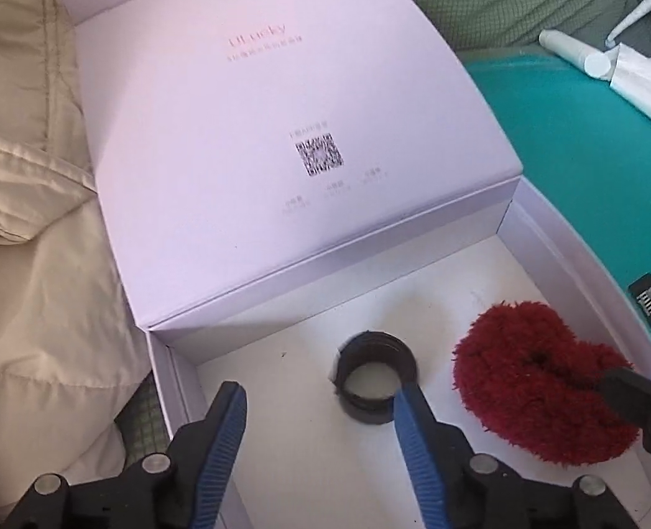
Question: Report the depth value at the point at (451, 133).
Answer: The depth is 224 mm.

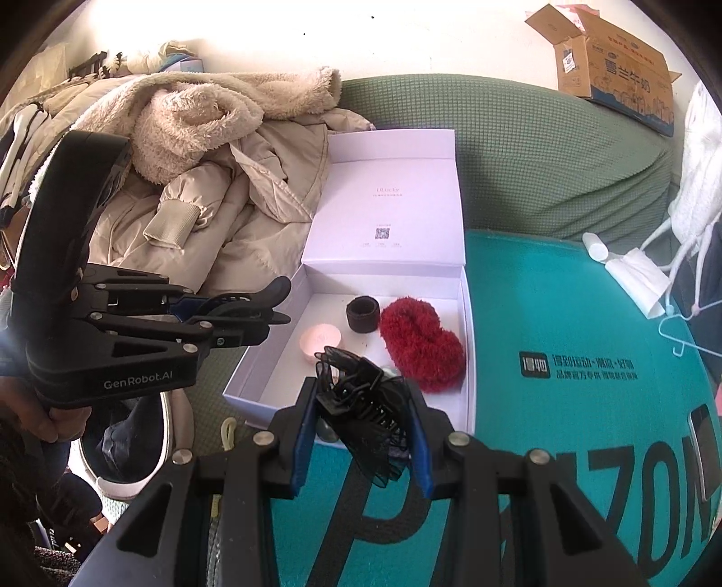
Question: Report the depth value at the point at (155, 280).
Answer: The depth is 142 mm.

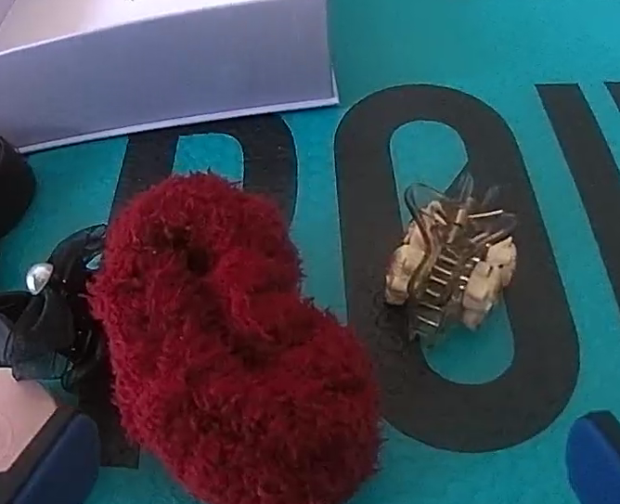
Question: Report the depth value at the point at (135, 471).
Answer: The depth is 173 mm.

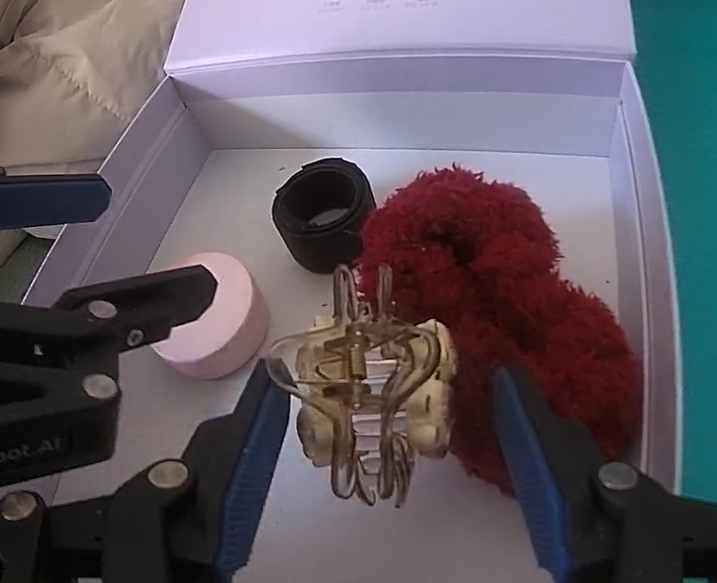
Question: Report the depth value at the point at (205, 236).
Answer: The depth is 251 mm.

